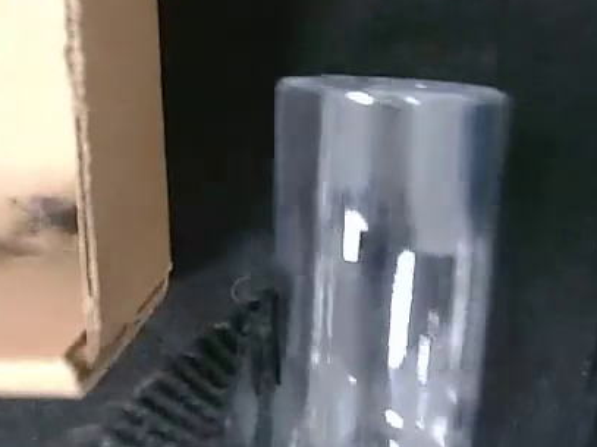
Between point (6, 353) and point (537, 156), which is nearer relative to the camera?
point (6, 353)

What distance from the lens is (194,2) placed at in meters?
0.14

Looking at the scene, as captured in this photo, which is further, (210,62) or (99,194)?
(210,62)

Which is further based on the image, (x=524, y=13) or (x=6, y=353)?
(x=524, y=13)

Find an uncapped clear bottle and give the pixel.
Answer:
(387, 301)

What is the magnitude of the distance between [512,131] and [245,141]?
0.190ft

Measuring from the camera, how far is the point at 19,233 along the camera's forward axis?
158mm

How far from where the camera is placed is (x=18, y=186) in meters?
0.15

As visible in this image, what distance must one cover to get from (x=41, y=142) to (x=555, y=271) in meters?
0.12

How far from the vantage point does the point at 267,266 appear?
6.01 inches

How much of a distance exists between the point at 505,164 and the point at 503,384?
0.172 ft

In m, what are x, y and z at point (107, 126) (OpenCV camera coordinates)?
(-0.031, -0.016, 0.112)

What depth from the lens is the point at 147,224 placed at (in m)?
0.14

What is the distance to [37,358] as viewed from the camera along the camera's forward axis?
0.10 m

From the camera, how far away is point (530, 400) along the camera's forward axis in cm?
15.5

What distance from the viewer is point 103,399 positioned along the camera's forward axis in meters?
0.17

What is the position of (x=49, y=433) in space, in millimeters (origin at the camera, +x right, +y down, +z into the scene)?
(-62, 52, 170)

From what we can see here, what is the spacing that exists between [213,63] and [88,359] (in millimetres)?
68
